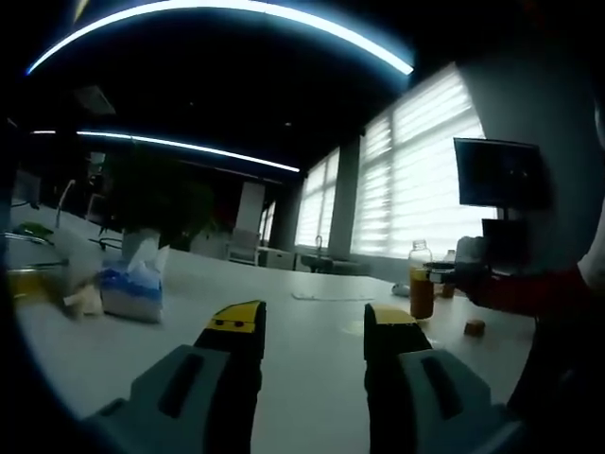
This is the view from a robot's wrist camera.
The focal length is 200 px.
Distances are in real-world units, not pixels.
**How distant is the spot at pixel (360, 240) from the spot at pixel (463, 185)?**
165.4 cm

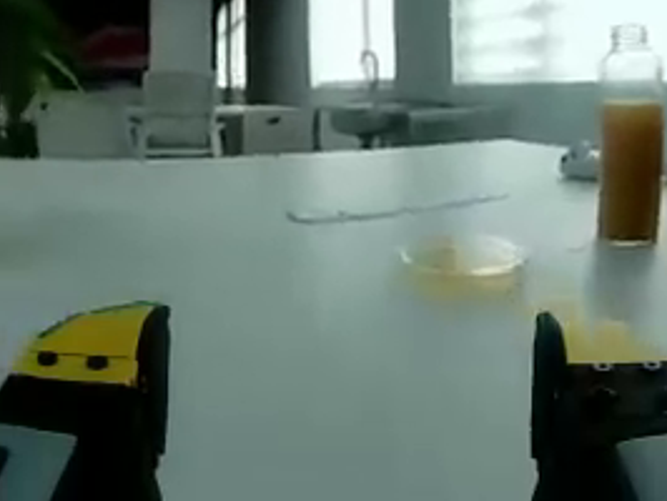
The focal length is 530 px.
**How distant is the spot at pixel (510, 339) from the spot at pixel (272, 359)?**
15.4 cm

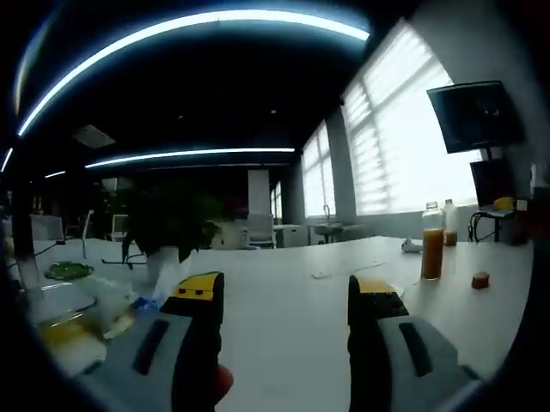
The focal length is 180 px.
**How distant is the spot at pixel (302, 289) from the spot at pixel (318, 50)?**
271.7 cm

